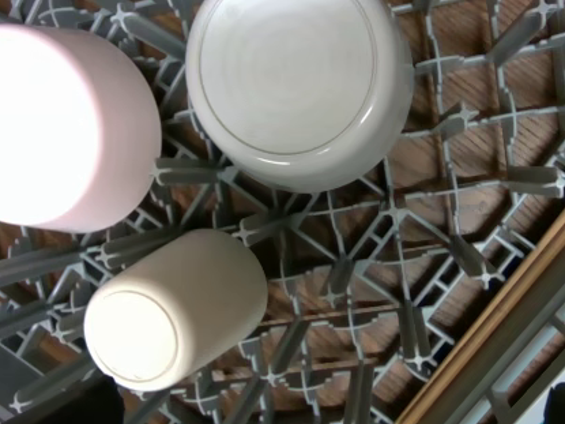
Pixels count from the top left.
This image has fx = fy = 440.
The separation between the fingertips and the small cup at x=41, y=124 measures 21 cm.
